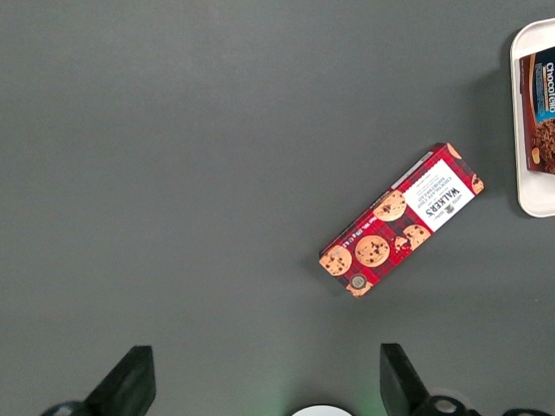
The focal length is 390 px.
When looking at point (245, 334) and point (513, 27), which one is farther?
point (245, 334)

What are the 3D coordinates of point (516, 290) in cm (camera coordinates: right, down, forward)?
(36.7, 12.6, 57.6)

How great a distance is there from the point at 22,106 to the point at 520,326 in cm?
80.3

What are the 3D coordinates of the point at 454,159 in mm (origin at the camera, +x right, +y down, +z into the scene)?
(233, -63, 505)

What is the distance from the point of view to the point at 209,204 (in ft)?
1.912

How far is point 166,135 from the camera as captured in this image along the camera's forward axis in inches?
21.96

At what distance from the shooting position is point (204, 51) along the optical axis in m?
0.528

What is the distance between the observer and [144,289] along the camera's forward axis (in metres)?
0.610

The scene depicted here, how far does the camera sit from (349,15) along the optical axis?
0.505 meters

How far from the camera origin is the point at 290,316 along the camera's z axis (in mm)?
609

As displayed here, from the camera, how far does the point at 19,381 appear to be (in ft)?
2.154

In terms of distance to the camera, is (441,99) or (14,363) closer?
(441,99)

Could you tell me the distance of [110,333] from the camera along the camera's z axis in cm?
62.7

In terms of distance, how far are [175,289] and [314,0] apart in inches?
17.93

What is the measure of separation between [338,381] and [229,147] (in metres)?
0.413

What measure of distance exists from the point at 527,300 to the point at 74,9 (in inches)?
29.99

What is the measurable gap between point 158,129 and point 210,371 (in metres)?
0.394

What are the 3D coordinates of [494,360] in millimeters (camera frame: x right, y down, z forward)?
(356, 250, 613)

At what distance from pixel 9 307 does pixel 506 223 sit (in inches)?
30.84

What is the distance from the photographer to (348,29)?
1.668ft
